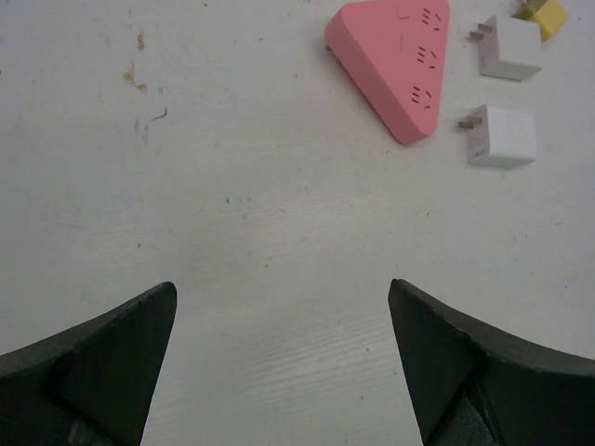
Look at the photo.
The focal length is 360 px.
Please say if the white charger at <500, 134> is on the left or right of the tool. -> Right.
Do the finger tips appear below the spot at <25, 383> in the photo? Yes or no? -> No.
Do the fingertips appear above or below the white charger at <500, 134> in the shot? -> Below.
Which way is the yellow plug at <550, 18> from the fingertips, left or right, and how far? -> Right by 11.0 in.
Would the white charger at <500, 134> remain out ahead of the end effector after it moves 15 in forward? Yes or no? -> No.
